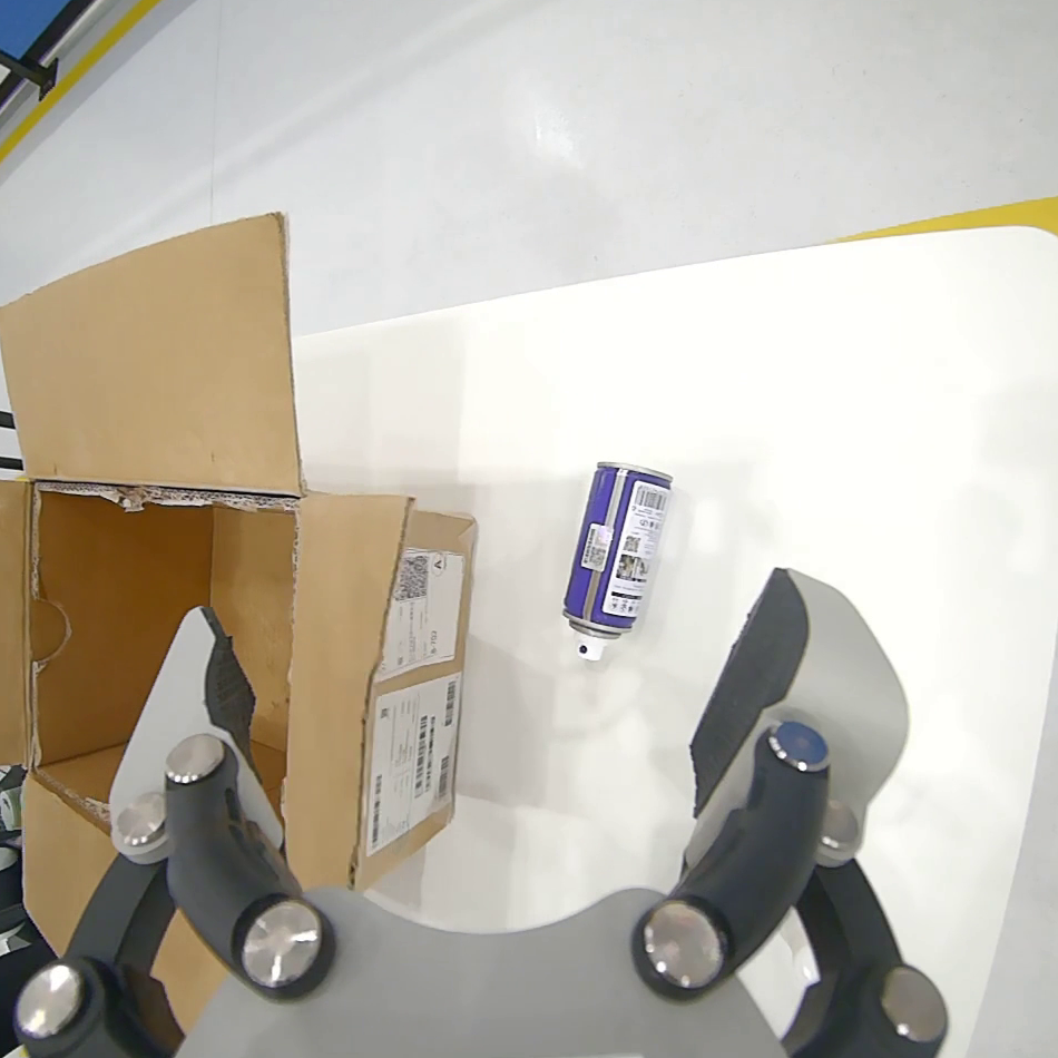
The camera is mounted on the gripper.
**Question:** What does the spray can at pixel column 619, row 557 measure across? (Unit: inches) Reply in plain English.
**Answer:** The span of the spray can at pixel column 619, row 557 from edge to edge is 1.8 in.

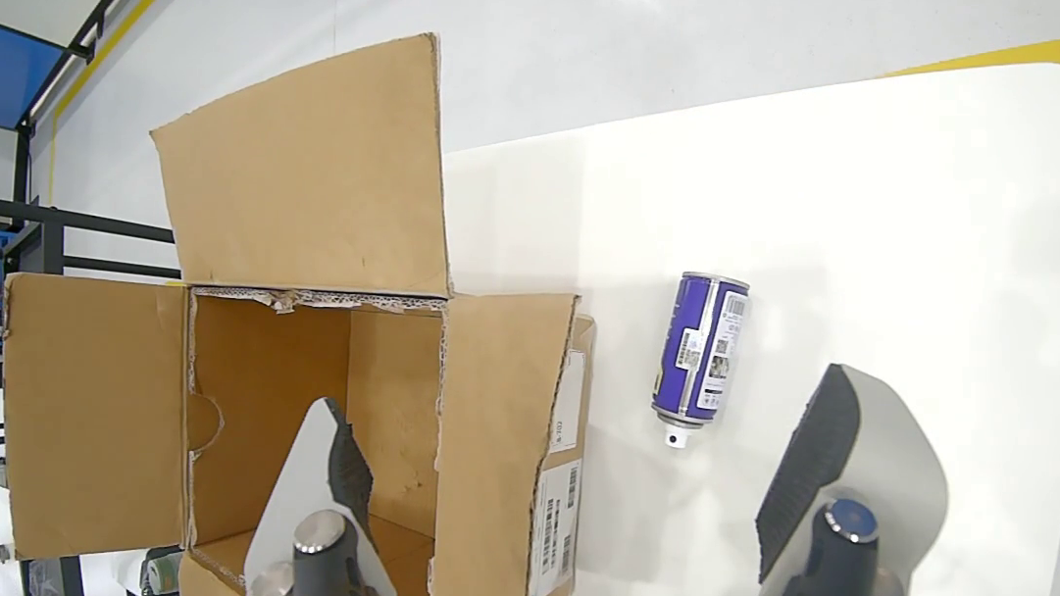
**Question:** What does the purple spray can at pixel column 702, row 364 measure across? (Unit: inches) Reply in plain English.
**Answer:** The span of the purple spray can at pixel column 702, row 364 from edge to edge is 1.8 in.

